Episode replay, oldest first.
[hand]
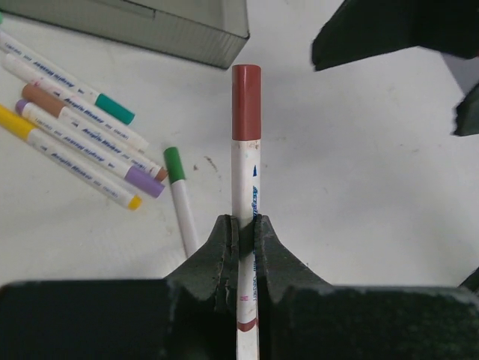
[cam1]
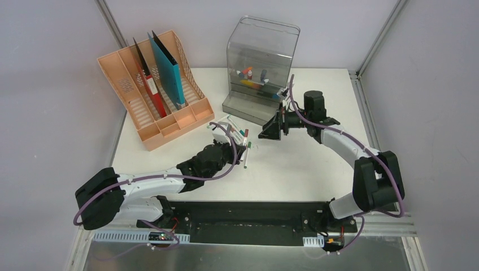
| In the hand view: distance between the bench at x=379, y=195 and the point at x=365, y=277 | 0.099 m |
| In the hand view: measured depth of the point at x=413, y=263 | 0.355 m |
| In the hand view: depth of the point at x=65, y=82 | 0.263 m |
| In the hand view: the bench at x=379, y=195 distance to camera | 0.370 m |
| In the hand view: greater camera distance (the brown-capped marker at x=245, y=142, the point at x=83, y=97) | The point at x=83, y=97 |
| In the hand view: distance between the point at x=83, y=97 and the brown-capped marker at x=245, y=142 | 0.190 m |
